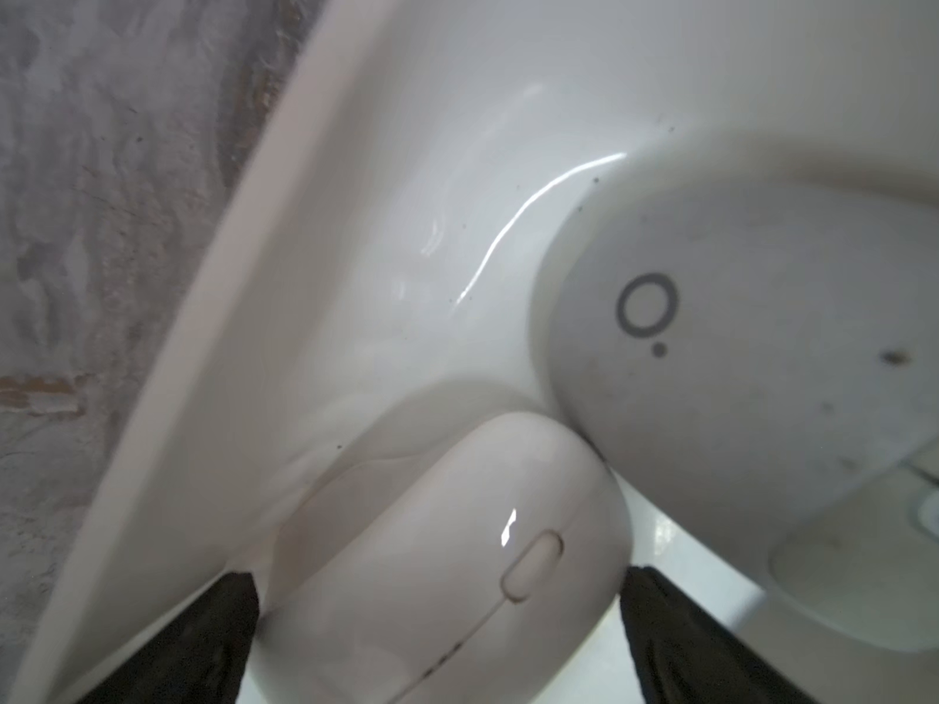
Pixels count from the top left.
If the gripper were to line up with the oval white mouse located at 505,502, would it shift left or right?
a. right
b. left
a
